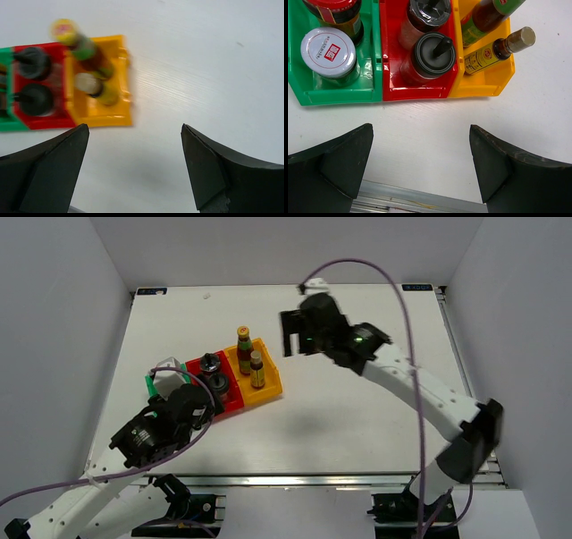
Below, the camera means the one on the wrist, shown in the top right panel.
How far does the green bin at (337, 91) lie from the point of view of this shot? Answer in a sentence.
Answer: The z-distance from the camera to the green bin at (337, 91) is 26.0cm.
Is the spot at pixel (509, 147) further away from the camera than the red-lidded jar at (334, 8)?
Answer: No
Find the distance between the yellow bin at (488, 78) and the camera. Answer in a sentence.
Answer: The depth at the yellow bin at (488, 78) is 37.9cm.
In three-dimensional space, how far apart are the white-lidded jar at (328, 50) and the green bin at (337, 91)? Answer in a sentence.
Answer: Taking depth into account, the white-lidded jar at (328, 50) and the green bin at (337, 91) are 6.7cm apart.
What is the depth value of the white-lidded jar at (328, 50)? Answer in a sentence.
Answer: The depth of the white-lidded jar at (328, 50) is 21.2cm.
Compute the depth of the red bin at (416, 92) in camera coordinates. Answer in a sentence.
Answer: The red bin at (416, 92) is at a depth of 30.2cm.
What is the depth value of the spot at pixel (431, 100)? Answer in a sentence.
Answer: The spot at pixel (431, 100) appears at a camera distance of 35.5cm.
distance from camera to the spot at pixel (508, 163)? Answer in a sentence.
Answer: The spot at pixel (508, 163) appears at a camera distance of 7.7cm.
